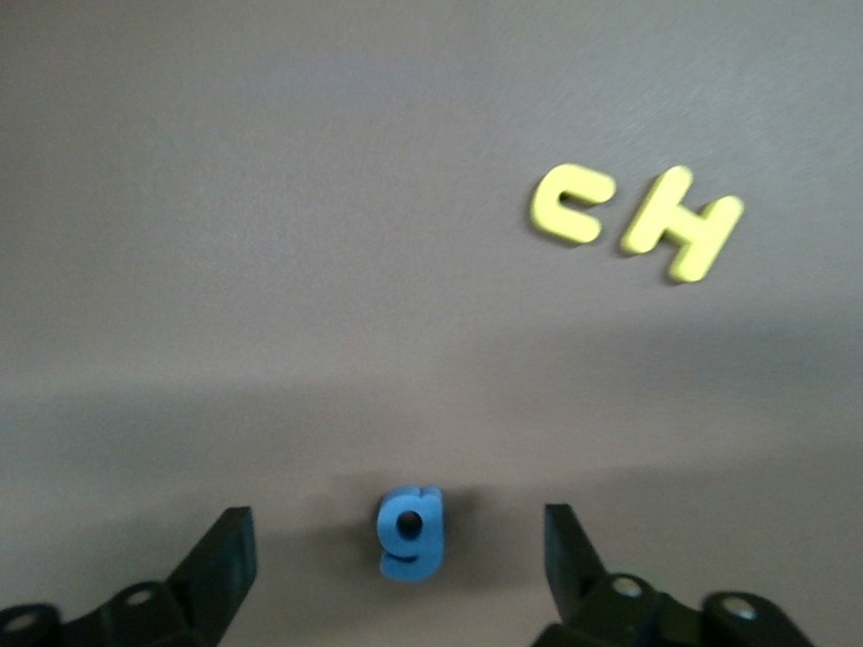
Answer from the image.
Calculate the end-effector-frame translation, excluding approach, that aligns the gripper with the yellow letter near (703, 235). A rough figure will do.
4 inches right and 3 inches up
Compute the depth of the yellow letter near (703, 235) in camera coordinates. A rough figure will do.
7 inches
